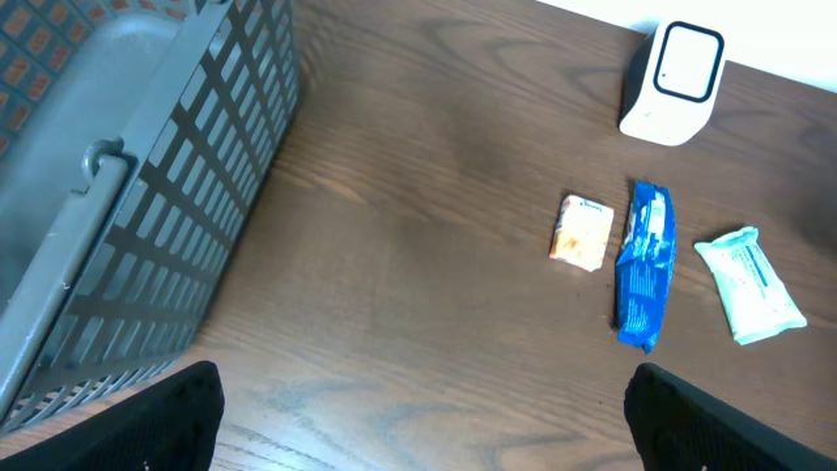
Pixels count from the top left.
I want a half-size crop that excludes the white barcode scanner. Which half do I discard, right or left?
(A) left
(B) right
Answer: (B) right
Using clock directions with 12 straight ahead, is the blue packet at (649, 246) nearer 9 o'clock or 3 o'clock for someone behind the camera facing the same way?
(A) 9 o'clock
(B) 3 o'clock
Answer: (B) 3 o'clock
